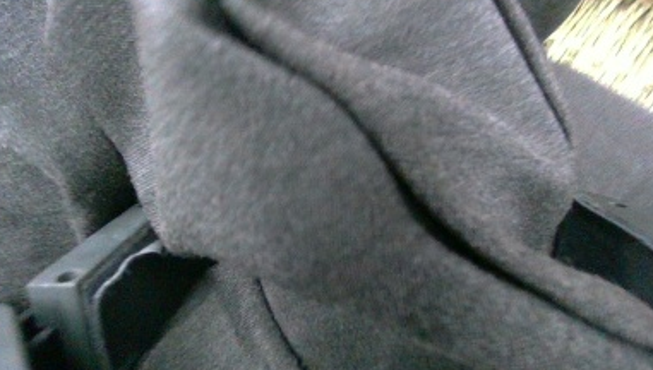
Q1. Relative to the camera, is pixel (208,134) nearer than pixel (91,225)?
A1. yes

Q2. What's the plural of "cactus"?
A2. Cacti or cactuses.

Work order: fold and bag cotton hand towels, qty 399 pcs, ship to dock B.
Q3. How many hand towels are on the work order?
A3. 399 pcs

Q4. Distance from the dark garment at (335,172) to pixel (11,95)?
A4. 7.5cm

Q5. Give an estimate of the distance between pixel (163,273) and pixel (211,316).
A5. 1.3cm

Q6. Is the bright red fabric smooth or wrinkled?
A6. It's dark grey, not red, and it's wrinkled.

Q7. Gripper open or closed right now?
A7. Open, fingers well apart.

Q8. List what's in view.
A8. Grey fabric, gripper fingers, a yellowish woven-looking patch.

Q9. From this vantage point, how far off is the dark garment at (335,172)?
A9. 6.2cm

